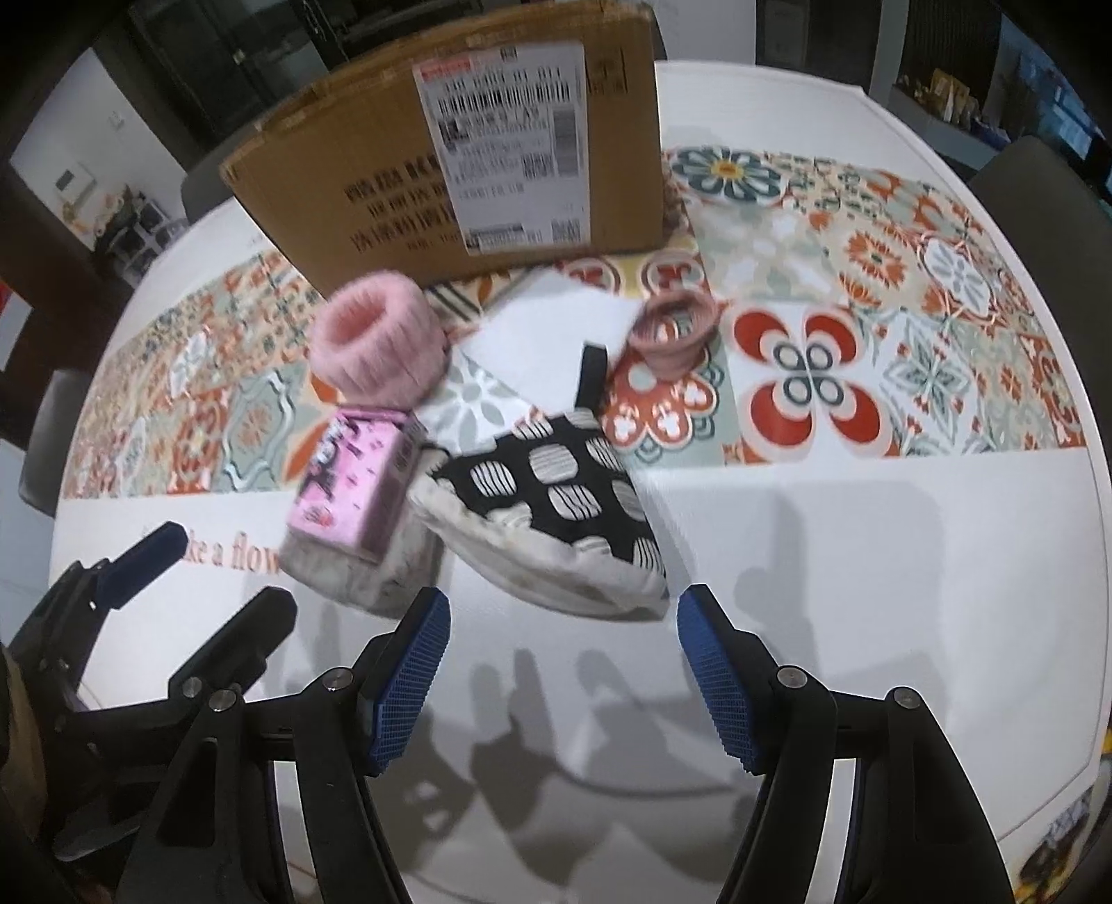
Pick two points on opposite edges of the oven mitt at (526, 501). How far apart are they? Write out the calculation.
Physical size ≈ 8.3 cm
Edge pixels: (431, 527), (627, 474)
Size in the image = sqrt((627 - 431)^2 + (527 - 474)^2) = 203 px
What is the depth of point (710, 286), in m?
0.219
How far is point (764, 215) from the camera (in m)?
0.232
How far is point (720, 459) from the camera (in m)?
0.188
